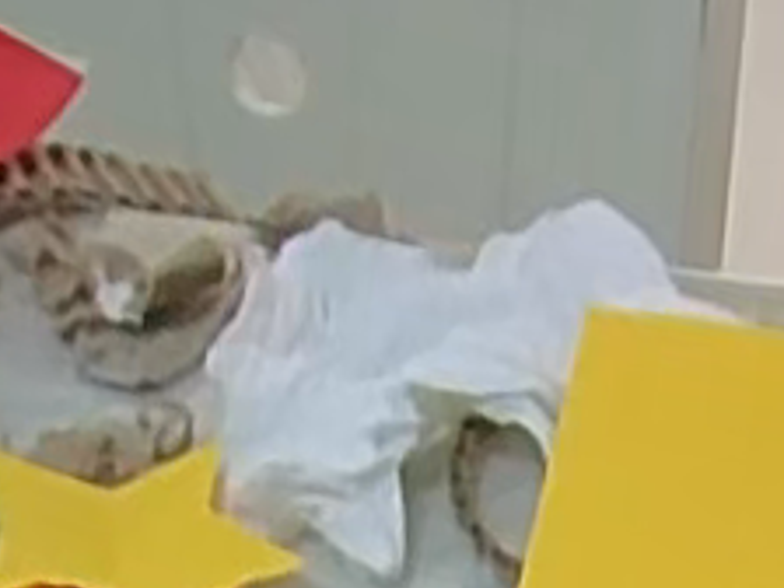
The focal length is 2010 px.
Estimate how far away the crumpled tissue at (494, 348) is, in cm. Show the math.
Edges: (242, 514), (601, 202)
Real size ≈ 9.2 cm
Size in pixels = sqrt((601 - 242)^2 + (514 - 202)^2) = 476 px
Distance = focal length * real size / size in pixels = 2010 * 9.2 / 476 = 38.8 cm
